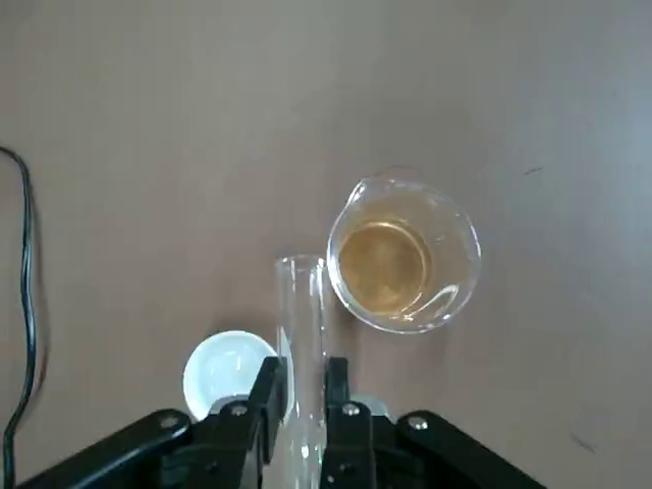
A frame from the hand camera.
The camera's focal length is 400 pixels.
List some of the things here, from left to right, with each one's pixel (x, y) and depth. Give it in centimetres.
1. white ceramic bowl: [227, 364], 26.5 cm
2. glass beaker: [302, 282], 14.3 cm
3. glass beaker: [403, 257], 28.4 cm

